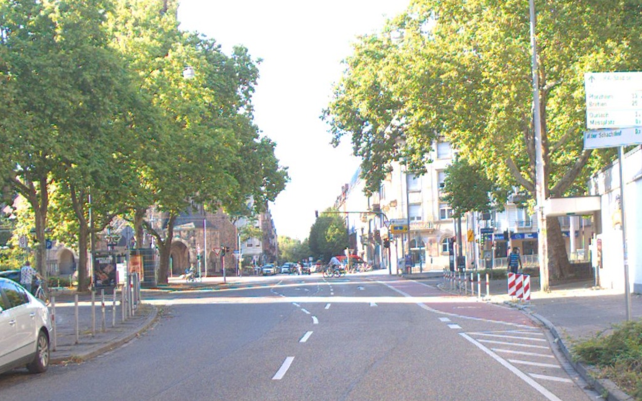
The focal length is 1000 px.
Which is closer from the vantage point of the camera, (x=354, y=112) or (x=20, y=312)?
(x=20, y=312)

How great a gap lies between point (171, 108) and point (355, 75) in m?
25.4

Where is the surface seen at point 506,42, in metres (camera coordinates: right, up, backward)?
(6.81, 5.54, -36.74)

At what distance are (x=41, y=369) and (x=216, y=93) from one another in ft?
205

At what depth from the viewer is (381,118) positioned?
4397 centimetres

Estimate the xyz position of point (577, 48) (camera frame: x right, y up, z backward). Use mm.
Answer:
(9929, 5658, -38590)

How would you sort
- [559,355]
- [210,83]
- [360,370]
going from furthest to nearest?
[210,83] > [559,355] > [360,370]

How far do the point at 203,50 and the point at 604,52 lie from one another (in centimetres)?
4890

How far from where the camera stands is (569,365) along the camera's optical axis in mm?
14323

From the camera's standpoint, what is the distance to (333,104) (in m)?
48.0

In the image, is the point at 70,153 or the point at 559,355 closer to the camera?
the point at 559,355

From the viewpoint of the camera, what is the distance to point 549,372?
13504 mm

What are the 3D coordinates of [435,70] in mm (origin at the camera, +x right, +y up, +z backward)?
(4420, 4796, -38813)

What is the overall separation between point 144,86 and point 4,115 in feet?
65.2

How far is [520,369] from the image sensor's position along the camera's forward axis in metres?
14.0

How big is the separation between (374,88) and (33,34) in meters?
19.4

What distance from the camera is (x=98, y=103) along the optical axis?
53.2 m

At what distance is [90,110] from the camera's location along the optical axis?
5596cm

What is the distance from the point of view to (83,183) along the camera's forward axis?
5554cm

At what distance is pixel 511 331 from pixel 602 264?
1925 centimetres

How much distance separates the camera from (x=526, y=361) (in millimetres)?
14907

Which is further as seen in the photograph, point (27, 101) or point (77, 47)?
point (27, 101)

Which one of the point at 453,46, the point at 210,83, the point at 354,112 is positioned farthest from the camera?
the point at 210,83
